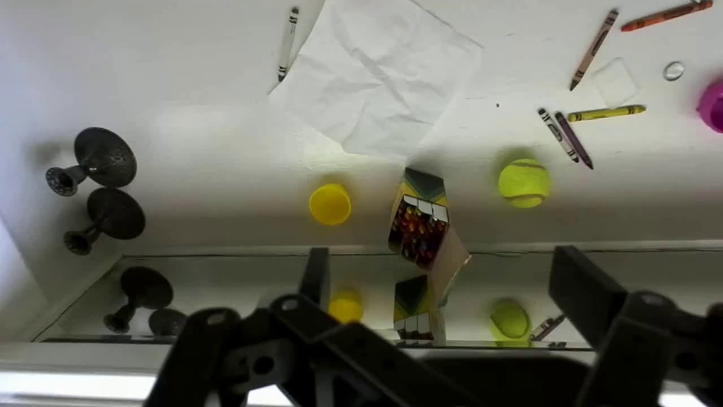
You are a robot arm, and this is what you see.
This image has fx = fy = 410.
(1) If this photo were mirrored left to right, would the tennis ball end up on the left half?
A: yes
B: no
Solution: A
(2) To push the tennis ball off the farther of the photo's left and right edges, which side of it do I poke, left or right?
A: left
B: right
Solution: B
